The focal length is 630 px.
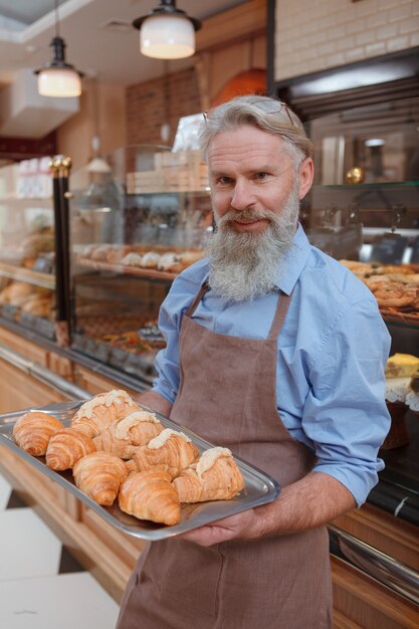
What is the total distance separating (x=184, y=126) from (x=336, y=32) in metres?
0.88

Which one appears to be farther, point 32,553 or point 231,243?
point 32,553

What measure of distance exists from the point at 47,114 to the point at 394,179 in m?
7.34

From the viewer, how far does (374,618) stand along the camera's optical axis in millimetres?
1803

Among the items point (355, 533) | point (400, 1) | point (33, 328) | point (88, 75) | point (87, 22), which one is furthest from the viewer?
point (88, 75)

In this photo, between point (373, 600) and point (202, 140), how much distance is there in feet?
4.40

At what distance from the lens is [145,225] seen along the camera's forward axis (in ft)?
10.5

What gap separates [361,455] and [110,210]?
2.46 m

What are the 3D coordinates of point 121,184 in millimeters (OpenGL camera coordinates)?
(-454, 668, -3244)

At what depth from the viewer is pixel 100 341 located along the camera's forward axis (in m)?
3.40

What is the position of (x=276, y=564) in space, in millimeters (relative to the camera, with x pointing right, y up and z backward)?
(149, -551, -1394)

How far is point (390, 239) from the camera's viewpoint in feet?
9.00

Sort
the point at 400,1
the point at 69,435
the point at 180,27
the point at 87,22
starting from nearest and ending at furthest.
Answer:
the point at 69,435 → the point at 400,1 → the point at 180,27 → the point at 87,22

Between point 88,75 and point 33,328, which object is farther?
point 88,75

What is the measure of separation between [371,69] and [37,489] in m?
2.78

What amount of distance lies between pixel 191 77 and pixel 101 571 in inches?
272

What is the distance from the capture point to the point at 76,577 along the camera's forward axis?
2949 mm

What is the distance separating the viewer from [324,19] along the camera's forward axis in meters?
3.12

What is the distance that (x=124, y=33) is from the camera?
22.1 feet

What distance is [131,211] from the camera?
325 cm

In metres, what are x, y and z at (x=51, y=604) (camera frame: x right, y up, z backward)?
(-0.68, -1.26, -2.74)

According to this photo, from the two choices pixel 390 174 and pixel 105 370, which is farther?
pixel 390 174

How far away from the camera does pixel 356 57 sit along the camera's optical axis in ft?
9.61
